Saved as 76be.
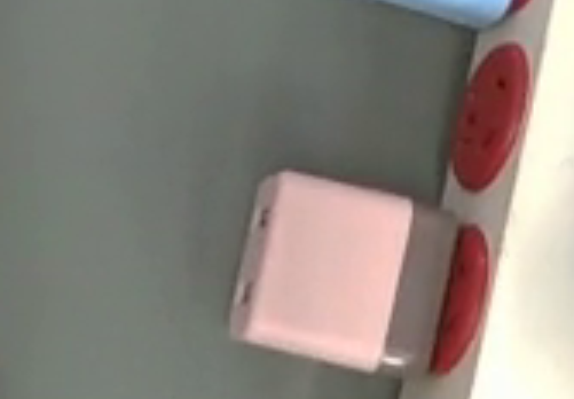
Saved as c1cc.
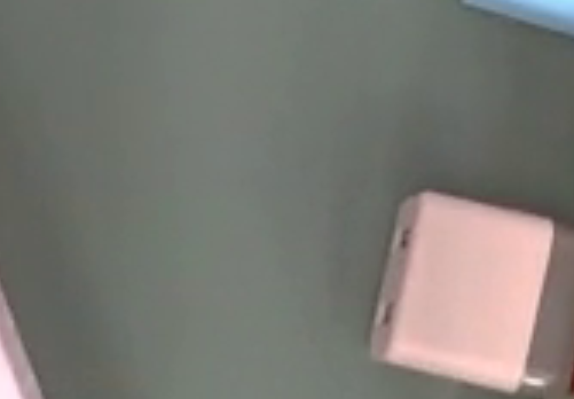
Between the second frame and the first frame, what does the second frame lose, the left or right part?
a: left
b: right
b: right
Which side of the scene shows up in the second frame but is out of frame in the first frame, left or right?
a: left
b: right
a: left
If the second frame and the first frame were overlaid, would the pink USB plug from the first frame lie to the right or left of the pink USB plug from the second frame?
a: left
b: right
a: left
